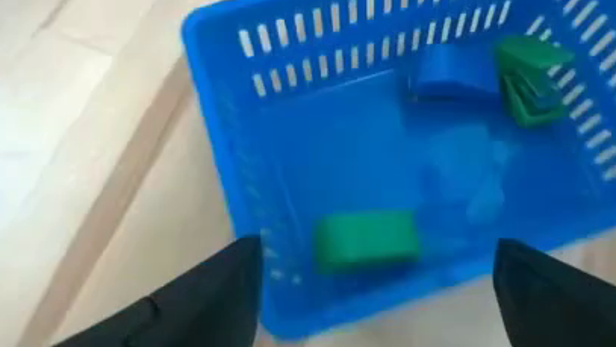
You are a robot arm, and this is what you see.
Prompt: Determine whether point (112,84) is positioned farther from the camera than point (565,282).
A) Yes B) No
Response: A

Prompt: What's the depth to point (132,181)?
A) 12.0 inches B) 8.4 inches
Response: B

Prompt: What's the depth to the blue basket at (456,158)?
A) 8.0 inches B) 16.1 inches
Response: A

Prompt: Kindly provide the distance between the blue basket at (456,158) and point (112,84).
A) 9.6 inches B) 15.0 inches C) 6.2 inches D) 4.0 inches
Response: C

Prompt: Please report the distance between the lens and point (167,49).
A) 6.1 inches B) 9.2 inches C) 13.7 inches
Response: B

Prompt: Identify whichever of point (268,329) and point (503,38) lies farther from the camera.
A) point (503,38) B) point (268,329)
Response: A

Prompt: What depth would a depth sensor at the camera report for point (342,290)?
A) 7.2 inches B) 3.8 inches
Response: A

